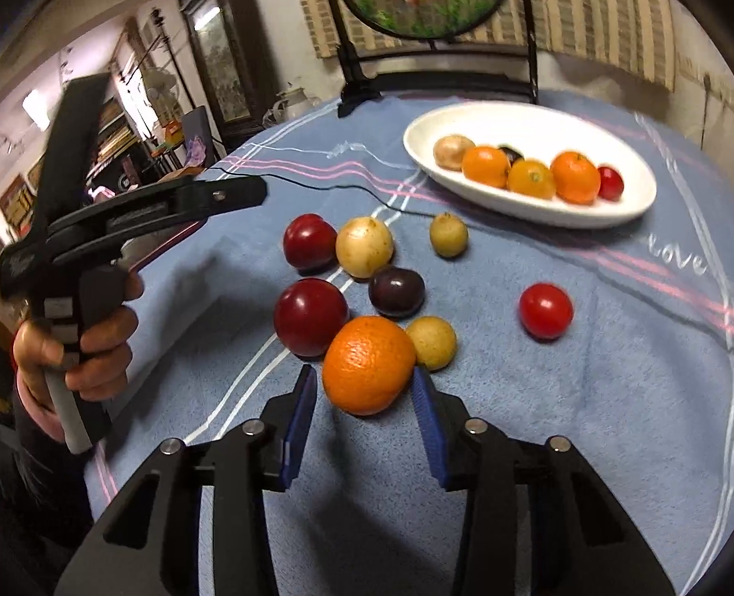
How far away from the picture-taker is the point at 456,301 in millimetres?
161

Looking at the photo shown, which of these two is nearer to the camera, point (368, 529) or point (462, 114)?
point (368, 529)

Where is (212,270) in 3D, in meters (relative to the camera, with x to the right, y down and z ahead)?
(-0.138, -0.024, 0.232)

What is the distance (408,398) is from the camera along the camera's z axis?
131mm

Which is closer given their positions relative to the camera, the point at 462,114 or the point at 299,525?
the point at 299,525

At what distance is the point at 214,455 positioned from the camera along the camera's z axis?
6.7 centimetres

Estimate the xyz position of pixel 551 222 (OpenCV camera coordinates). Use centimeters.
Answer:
(12.2, -5.0, 15.8)

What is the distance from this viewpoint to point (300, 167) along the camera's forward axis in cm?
32.3

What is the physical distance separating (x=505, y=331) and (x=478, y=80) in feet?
1.467

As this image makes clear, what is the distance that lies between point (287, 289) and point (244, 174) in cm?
30.9

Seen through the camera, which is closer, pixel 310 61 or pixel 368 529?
pixel 368 529

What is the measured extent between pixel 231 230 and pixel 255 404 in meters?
0.197

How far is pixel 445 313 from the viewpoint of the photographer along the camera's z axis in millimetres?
158

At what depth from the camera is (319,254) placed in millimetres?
186

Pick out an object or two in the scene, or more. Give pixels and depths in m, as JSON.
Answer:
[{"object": "dark plum", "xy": [396, 292], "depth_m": 0.151}, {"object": "orange", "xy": [368, 364], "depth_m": 0.107}, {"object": "small red tomato", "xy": [545, 310], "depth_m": 0.122}, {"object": "white oval bowl", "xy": [557, 211], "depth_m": 0.142}]

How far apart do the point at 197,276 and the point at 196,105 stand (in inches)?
82.42

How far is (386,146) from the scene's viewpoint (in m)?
0.309

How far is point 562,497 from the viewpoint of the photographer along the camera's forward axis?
0.044 meters
